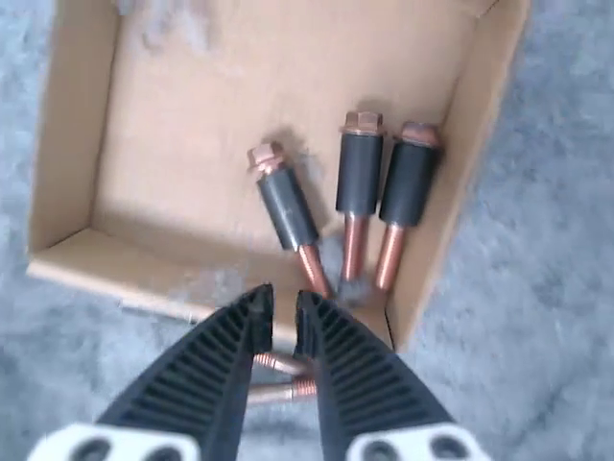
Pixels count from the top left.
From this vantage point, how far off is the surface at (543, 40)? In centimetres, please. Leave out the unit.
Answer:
18.9
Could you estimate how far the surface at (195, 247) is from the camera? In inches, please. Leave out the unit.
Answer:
8.4
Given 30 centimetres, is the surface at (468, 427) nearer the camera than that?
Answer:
Yes
